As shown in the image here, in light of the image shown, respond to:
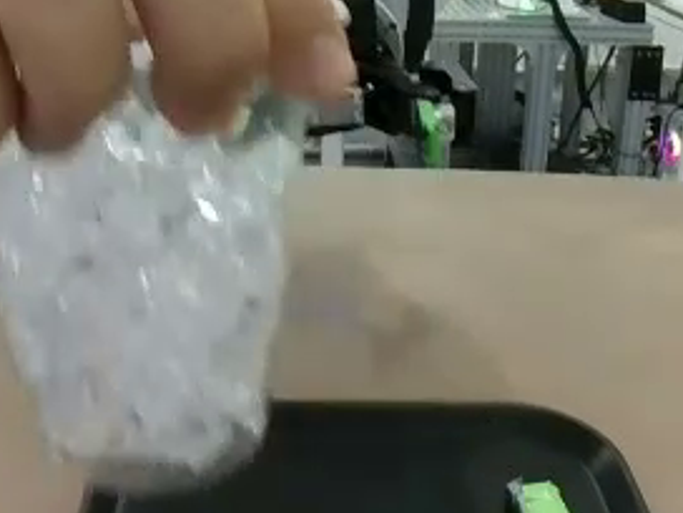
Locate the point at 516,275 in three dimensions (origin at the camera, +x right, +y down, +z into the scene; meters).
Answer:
(0.127, 0.014, 0.654)

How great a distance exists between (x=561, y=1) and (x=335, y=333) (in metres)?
1.833

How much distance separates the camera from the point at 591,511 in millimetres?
427

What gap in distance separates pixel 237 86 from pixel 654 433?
1.326ft

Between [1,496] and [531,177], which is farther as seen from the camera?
[531,177]

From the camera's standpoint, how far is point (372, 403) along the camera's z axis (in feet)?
1.592

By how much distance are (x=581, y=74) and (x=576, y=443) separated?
181.6 centimetres

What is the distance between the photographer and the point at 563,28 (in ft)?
6.879

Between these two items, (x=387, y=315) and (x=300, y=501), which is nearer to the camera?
(x=300, y=501)

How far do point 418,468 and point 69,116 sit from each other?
343 millimetres

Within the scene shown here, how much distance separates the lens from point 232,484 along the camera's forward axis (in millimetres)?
439

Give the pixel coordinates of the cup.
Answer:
(136, 262)

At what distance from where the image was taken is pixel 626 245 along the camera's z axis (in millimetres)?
706

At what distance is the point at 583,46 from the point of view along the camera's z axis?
7.019ft

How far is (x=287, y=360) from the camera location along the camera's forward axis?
1.791 feet

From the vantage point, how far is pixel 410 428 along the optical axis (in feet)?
1.579

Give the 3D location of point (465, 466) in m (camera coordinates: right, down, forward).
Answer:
(0.065, 0.108, 0.458)

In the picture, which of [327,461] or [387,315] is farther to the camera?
[387,315]
